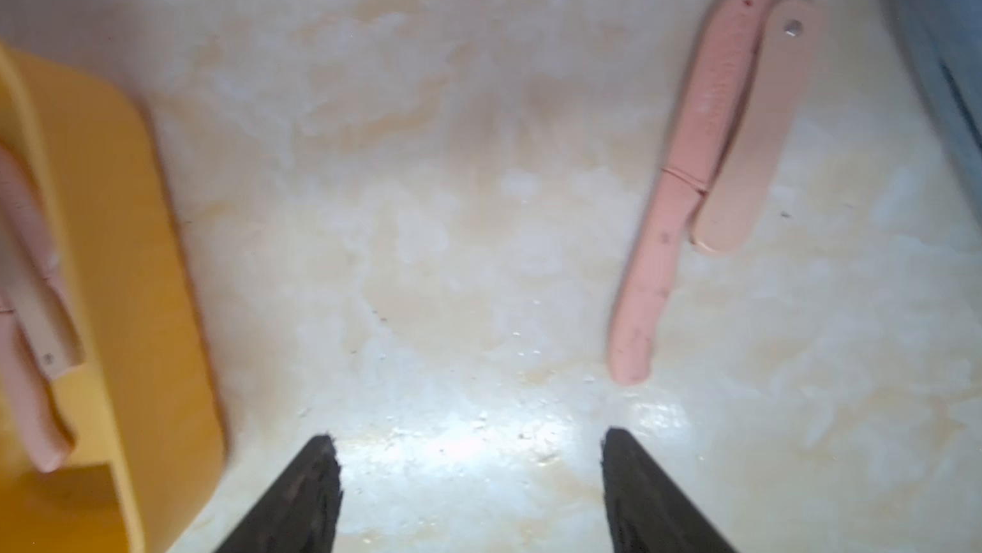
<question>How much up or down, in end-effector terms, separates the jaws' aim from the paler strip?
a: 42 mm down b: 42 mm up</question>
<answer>b</answer>
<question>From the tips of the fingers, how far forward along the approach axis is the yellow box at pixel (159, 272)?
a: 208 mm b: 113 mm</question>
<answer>b</answer>
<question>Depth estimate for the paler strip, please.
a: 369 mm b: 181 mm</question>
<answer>b</answer>
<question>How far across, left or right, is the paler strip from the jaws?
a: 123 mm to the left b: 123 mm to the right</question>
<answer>b</answer>
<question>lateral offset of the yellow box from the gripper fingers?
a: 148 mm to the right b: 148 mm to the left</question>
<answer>b</answer>
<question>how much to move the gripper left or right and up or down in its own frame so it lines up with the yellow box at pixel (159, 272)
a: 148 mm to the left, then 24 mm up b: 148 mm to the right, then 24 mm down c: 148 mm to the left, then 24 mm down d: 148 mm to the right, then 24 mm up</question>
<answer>c</answer>
